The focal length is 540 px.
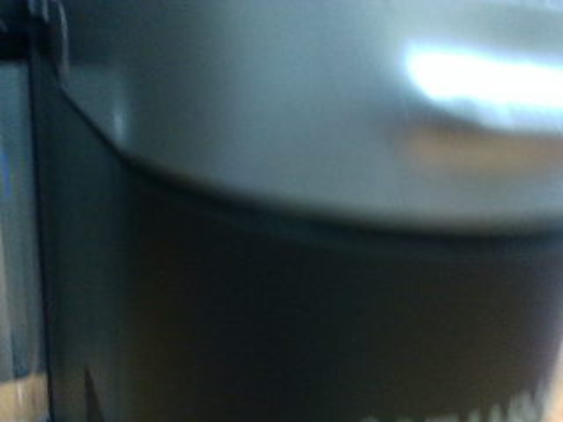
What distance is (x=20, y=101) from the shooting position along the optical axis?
214 mm

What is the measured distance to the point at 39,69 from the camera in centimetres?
20.2

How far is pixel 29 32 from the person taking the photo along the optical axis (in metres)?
0.205

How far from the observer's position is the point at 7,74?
206 mm
